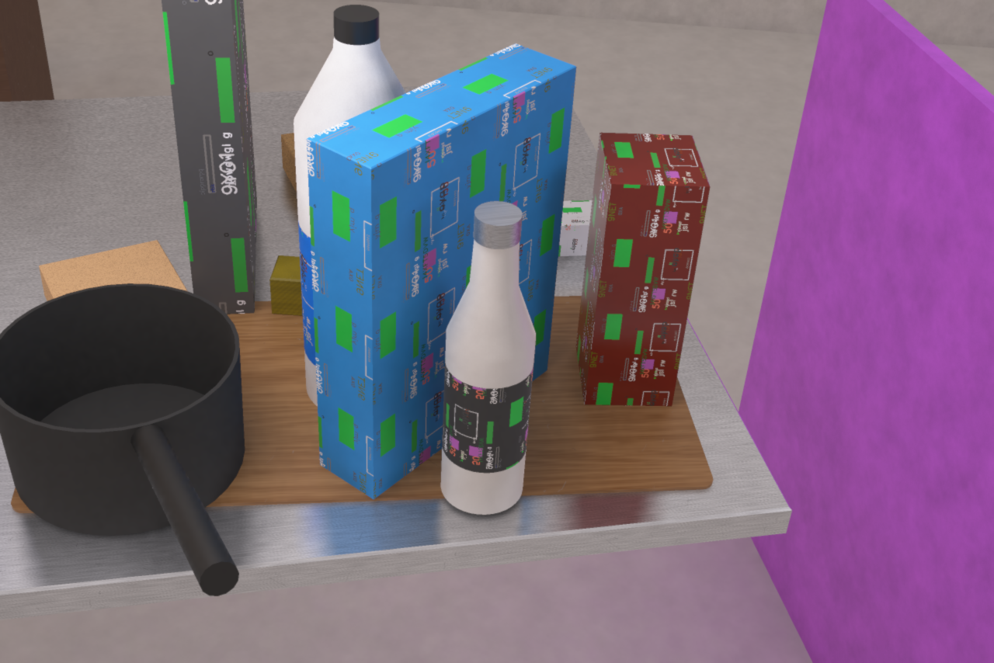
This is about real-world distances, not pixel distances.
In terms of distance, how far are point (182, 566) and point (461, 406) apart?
21.6 cm

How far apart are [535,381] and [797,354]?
2.447ft

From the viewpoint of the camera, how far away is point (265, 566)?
0.850 meters

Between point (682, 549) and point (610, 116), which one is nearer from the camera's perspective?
point (682, 549)

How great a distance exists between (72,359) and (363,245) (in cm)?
30.1

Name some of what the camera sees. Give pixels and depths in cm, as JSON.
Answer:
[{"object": "box", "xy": [420, 244], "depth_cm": 81.4}]

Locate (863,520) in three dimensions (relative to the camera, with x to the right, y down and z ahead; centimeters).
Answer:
(44.4, 22.9, 151.9)

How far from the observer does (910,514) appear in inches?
55.40

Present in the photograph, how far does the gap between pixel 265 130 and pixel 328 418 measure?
0.554m

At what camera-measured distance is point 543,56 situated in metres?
0.885

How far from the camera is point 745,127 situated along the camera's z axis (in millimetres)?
2988

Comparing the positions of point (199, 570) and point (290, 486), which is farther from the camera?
point (290, 486)

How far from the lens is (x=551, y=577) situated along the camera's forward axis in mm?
1796

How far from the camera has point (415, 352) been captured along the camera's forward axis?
864 millimetres

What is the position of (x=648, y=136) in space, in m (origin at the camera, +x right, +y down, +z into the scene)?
(0.113, -0.146, 0.942)

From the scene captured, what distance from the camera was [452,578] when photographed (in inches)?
70.22

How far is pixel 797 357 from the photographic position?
167.0cm

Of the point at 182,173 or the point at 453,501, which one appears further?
the point at 182,173
